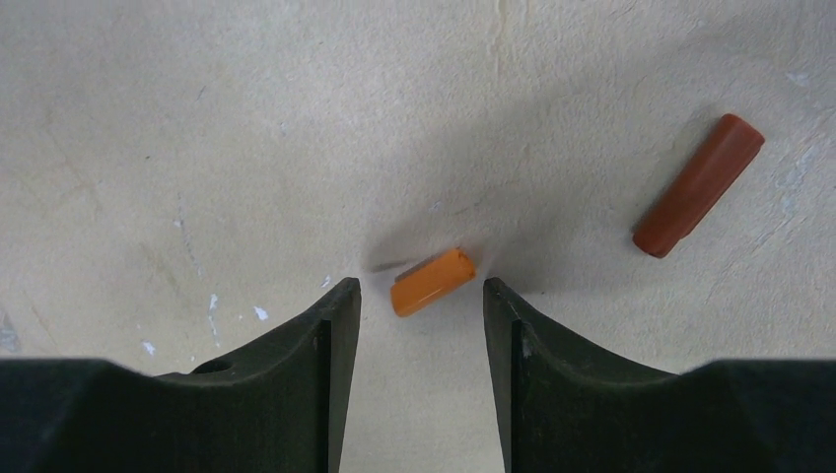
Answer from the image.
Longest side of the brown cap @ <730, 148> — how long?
Roughly 1.6 inches.

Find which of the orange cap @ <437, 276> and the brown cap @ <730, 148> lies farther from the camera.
The orange cap.

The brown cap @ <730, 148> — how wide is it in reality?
Roughly 0.5 inches.

